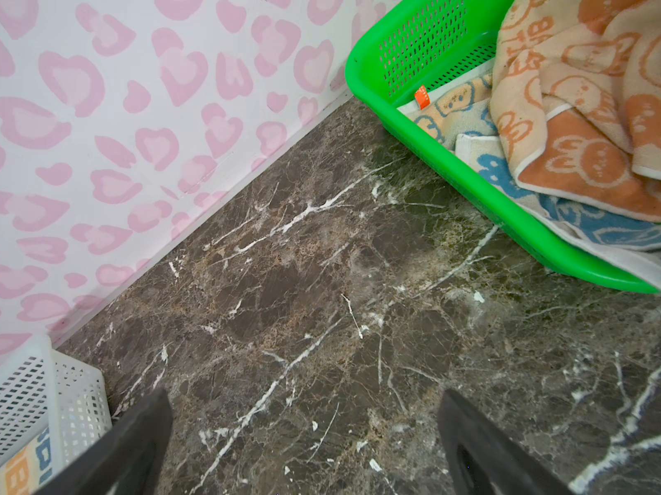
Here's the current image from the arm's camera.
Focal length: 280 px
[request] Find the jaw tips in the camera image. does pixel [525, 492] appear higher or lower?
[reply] lower
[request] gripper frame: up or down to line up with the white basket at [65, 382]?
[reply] down
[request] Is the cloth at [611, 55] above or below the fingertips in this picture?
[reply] above
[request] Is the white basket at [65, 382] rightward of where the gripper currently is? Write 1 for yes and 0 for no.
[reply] 0
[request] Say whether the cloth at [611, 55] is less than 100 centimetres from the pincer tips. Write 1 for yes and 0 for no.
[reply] 1
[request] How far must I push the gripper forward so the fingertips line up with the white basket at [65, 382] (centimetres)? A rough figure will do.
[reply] 19 centimetres
